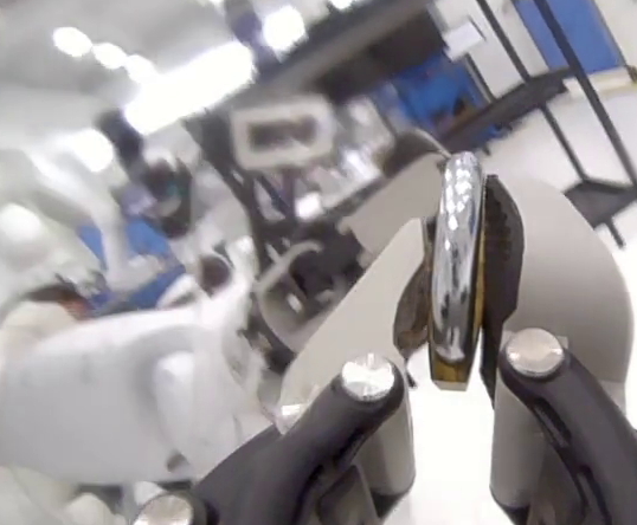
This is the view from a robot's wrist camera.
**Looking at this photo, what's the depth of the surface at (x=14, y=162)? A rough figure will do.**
Looks like 21 feet.

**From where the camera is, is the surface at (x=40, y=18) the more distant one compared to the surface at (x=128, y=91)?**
No

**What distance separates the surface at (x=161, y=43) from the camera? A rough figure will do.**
About 21 feet from the camera.

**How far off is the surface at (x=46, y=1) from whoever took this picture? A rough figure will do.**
Around 19 feet.

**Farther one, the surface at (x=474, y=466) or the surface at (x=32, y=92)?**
It's the surface at (x=32, y=92).

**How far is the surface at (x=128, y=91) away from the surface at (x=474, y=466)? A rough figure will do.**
The distance is about 23 feet.

